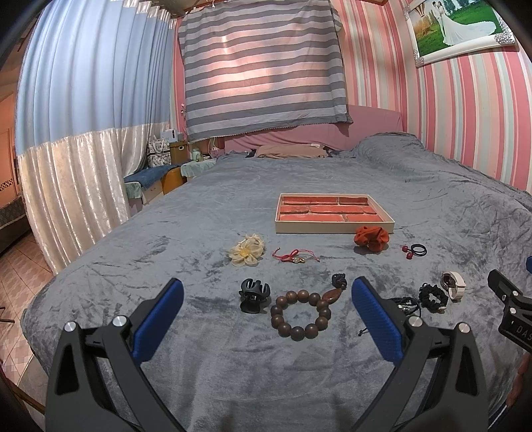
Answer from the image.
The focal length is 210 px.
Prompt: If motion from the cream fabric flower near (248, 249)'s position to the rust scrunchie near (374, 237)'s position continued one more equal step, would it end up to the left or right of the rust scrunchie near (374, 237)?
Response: right

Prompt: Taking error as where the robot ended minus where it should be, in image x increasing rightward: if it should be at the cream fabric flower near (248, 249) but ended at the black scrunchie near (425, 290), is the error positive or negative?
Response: positive

